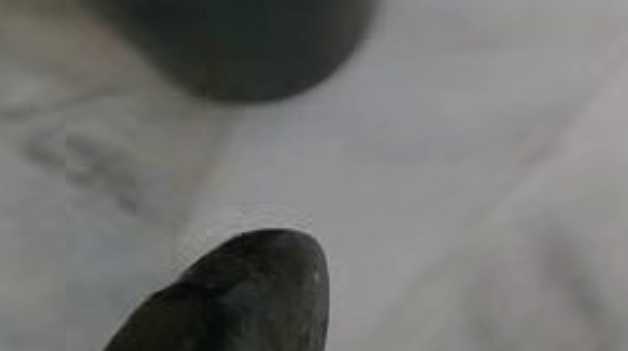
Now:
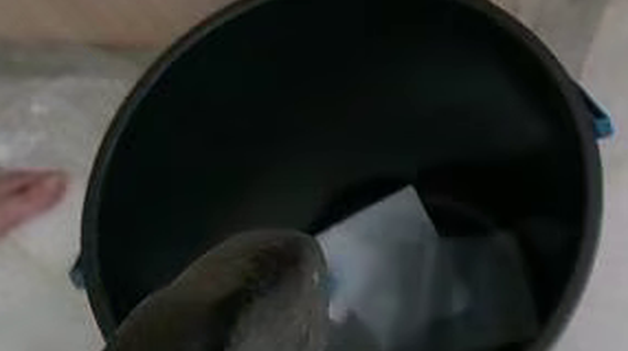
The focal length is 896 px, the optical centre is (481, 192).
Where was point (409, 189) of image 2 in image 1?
out of view
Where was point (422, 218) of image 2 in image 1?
out of view
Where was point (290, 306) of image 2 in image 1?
on the gripper
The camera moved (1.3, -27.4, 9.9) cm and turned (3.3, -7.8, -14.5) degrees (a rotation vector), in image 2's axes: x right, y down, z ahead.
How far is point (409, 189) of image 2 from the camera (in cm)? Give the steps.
In image 1: out of view, so can't triangulate
Estimated depth ≈ 80.2 cm
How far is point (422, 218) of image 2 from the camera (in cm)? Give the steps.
In image 1: out of view, so can't triangulate
Estimated depth ≈ 79.6 cm
